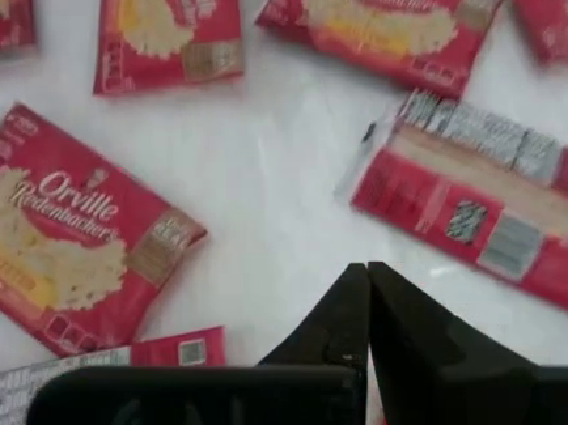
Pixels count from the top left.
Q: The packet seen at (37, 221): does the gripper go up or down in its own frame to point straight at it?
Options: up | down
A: down
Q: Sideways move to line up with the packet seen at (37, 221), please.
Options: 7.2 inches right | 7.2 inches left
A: 7.2 inches left
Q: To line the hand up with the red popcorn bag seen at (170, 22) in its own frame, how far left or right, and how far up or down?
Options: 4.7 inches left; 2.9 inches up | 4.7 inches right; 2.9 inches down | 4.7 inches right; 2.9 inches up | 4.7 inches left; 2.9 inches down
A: 4.7 inches left; 2.9 inches up
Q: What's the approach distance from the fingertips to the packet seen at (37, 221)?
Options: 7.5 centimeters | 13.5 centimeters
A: 13.5 centimeters
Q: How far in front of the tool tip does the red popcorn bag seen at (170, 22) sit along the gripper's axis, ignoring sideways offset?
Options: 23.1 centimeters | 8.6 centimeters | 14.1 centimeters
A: 23.1 centimeters
